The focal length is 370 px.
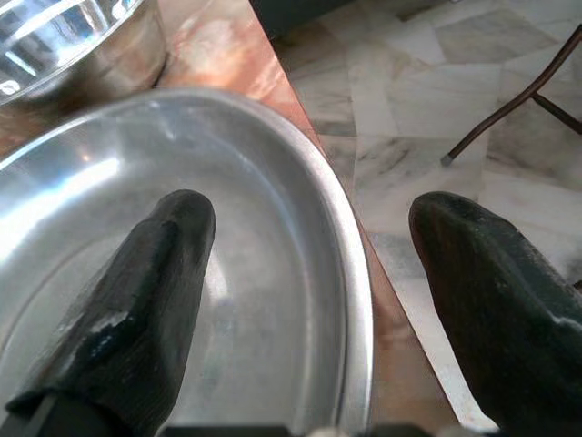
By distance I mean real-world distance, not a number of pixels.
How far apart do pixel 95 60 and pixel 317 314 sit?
151 mm

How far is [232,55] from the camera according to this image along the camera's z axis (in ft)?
0.725

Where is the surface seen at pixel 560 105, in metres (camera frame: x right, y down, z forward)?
(0.664, -0.271, 0.878)

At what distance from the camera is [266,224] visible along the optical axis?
0.444 feet

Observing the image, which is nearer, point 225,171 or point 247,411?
point 247,411

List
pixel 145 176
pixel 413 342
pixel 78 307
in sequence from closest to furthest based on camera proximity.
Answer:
1. pixel 78 307
2. pixel 413 342
3. pixel 145 176

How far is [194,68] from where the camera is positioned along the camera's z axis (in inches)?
8.97

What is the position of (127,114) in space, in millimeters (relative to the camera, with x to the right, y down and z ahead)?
(-74, -47, 169)

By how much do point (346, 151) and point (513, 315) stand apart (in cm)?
99.3

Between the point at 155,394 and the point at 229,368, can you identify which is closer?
the point at 155,394

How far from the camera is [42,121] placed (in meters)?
0.184

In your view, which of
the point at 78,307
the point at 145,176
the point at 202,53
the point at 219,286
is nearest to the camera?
the point at 78,307

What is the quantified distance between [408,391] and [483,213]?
52 mm

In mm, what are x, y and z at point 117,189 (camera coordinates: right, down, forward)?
(-81, -13, 174)

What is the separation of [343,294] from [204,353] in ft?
0.179

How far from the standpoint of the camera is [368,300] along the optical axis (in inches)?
3.64

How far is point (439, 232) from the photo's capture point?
8.5 cm

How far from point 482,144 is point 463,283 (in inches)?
38.00

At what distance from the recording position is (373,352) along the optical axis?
8.6 cm

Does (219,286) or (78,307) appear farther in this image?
(219,286)

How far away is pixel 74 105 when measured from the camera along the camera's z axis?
178mm

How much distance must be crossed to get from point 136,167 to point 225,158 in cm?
4.9

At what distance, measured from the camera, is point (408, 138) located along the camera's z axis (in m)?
0.974
